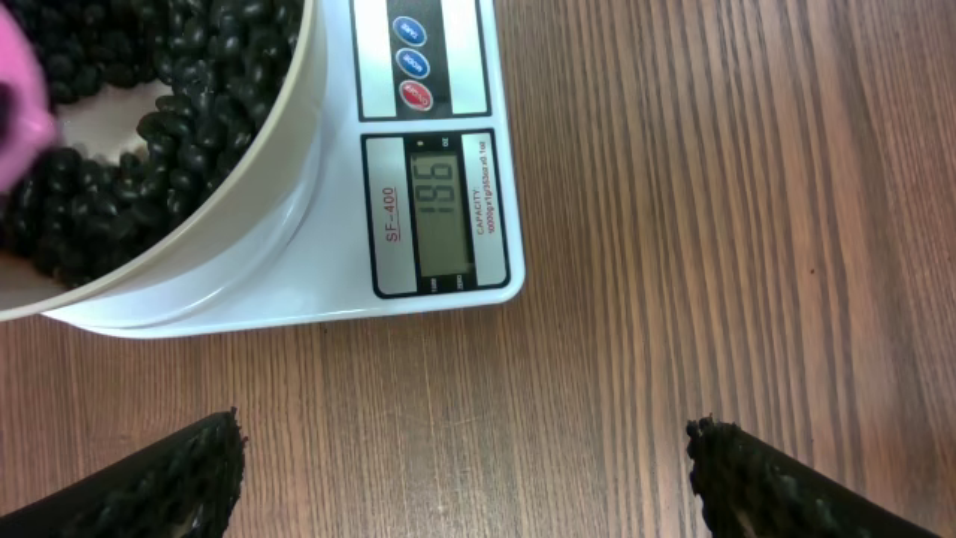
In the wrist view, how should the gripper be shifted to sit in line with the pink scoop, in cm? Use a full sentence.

To face the pink scoop head-on, the hand should translate 15.4cm left and 4.3cm up.

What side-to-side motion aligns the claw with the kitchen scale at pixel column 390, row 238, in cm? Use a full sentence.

Compared with the fingertips, the kitchen scale sits off to the side by 3.6cm left.

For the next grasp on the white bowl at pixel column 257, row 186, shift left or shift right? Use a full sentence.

For alignment with the white bowl, the direction of travel is left.

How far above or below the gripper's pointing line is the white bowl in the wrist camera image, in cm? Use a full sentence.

Relative to where the jaws point in the wrist view, the white bowl is 3.6cm up.

